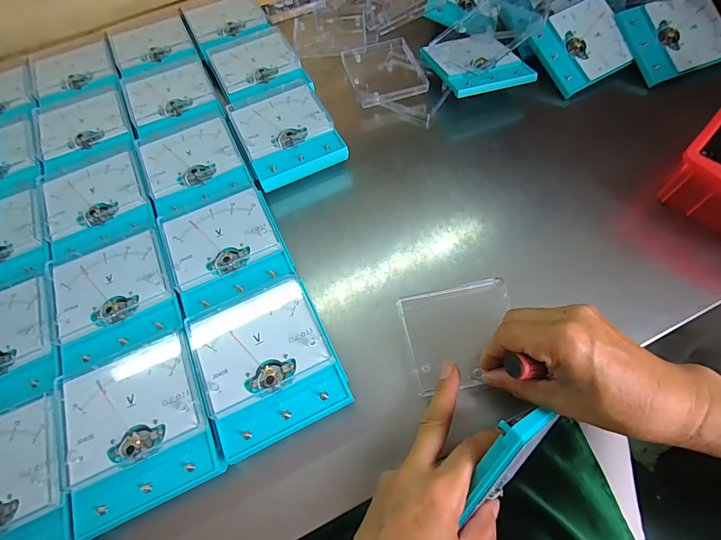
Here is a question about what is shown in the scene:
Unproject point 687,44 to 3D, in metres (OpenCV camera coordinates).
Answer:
(0.377, -0.261, 0.431)

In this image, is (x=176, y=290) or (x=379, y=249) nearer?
(x=176, y=290)

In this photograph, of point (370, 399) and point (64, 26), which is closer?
point (370, 399)

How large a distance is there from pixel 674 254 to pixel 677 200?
5.1 cm

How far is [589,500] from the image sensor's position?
1.468ft

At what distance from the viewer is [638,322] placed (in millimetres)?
321

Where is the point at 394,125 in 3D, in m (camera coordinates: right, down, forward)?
(0.041, -0.176, 0.454)

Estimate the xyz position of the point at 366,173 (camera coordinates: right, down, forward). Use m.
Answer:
(0.006, -0.109, 0.421)

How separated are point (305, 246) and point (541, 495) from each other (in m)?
0.435

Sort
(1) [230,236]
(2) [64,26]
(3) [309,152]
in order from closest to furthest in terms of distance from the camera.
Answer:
(1) [230,236] < (3) [309,152] < (2) [64,26]

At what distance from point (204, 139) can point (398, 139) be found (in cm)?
21.7

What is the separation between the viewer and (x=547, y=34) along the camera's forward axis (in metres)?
0.439

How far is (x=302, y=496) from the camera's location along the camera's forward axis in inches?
11.14

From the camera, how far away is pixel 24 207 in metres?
0.375

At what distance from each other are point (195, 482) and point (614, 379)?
280mm

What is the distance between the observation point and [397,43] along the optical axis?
483 mm

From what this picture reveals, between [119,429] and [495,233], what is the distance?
35.2 centimetres

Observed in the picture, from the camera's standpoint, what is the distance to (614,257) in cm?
35.1

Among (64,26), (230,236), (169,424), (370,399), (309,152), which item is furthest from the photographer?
(64,26)

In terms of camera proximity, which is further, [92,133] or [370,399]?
[92,133]

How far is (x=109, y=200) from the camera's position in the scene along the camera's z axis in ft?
1.232

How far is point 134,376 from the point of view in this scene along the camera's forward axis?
0.290m

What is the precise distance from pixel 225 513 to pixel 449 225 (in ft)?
1.022
